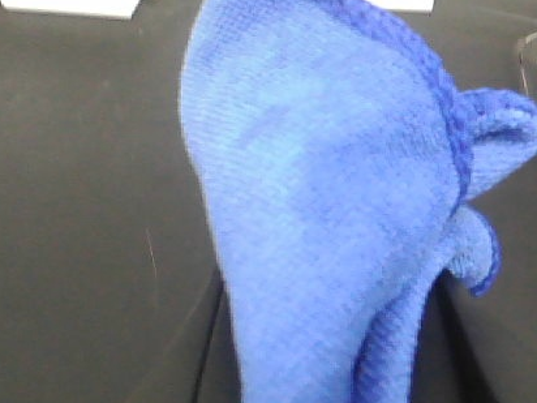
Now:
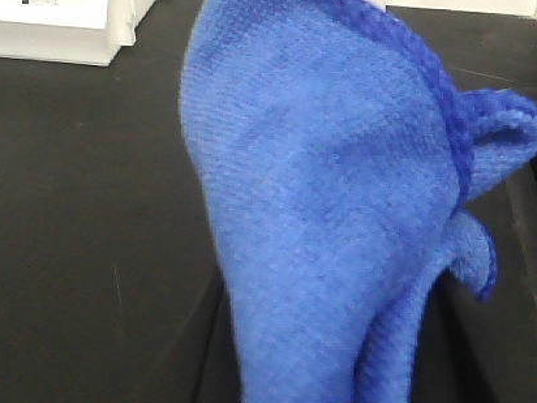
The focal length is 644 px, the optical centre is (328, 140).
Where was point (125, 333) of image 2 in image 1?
[160, 302]
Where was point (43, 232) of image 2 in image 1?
[77, 200]
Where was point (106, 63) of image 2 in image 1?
[128, 15]
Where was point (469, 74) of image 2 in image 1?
[501, 17]
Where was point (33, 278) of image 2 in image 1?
[70, 247]
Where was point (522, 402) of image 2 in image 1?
on the gripper
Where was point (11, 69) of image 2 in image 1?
[35, 23]
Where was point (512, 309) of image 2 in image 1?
out of view
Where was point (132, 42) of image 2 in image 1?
out of view
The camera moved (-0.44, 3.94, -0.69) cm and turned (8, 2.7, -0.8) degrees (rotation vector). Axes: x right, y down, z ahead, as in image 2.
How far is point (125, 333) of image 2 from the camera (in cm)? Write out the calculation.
Match in image 1: (160, 302)
Lens distortion: small
Corrected for the turn = (160, 302) rotated by (-8, -2.7, 0.8) degrees = (115, 402)
Disparity in y = 402 - 333 = 69 px
Pixels from centre = 402 - 140 = 262 px
Depth = (focal length · move down - pixels from centre · move ahead) / disparity = (644 · 3.94 - 262 · (-0.69)) / 69 = (2537.36 - (-180.78)) / 69 = 2718.14 / 69 = 39.4 cm
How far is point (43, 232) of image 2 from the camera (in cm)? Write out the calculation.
Match in image 1: (77, 200)
Lens distortion: small
Corrected for the turn = (77, 200) rotated by (-8, -2.7, 0.8) degrees = (34, 291)
Disparity in y = 291 - 232 = 59 px
Pixels from centre = 291 - 140 = 151 px
Depth = (focal length · move down - pixels from centre · move ahead) / disparity = (644 · 3.94 - 151 · (-0.69)) / 59 = (2537.36 - (-104.19)) / 59 = 2641.55 / 59 = 44.8 cm
